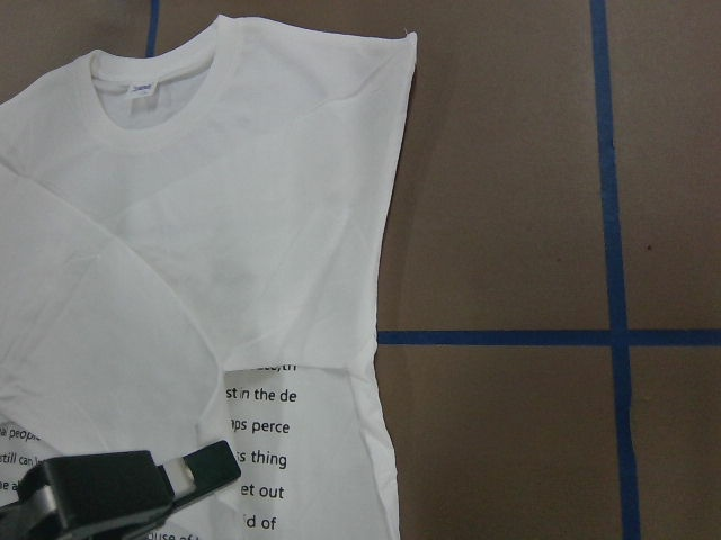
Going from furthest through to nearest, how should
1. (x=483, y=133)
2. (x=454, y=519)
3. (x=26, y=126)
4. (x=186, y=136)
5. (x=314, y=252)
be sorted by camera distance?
(x=26, y=126) > (x=186, y=136) > (x=314, y=252) > (x=483, y=133) > (x=454, y=519)

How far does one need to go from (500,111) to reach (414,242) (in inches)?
4.50

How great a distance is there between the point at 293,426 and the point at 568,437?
18.7cm

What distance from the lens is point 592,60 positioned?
367 mm

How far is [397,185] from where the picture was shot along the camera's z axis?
1.304ft

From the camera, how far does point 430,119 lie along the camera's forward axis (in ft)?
1.31

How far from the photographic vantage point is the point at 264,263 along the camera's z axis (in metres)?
0.42

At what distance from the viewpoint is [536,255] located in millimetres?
352

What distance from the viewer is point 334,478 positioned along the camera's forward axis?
364 mm

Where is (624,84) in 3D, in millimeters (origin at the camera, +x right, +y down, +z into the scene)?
(180, -126, 356)

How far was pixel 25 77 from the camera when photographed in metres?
0.56

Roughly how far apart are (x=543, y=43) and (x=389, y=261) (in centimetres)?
19.6

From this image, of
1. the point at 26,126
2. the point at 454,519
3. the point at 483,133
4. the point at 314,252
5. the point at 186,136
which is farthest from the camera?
the point at 26,126

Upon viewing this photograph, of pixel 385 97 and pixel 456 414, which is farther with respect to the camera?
pixel 385 97

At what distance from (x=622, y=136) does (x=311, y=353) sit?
0.863ft

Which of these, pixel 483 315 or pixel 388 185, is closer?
pixel 483 315

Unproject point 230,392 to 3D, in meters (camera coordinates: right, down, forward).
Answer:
(-0.102, 0.096, 0.403)

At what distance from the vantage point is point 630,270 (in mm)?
332

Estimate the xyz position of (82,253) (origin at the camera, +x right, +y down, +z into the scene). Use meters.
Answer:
(-0.259, -0.014, 0.484)

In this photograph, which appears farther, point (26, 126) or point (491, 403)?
point (26, 126)

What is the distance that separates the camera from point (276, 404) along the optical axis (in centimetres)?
38.8

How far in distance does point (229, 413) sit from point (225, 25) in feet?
1.14

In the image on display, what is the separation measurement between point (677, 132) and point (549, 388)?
187 millimetres
